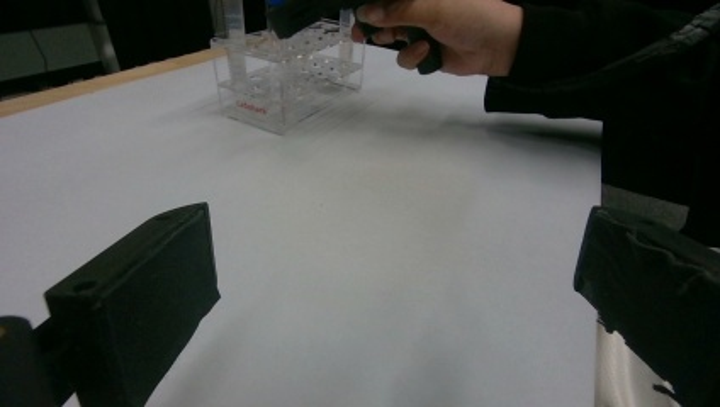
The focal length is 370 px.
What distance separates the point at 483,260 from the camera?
235 mm
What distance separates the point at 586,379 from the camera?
175 mm
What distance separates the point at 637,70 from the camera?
299 mm
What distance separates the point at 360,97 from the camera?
441 mm
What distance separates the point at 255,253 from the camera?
225 mm
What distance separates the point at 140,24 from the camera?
2058 mm
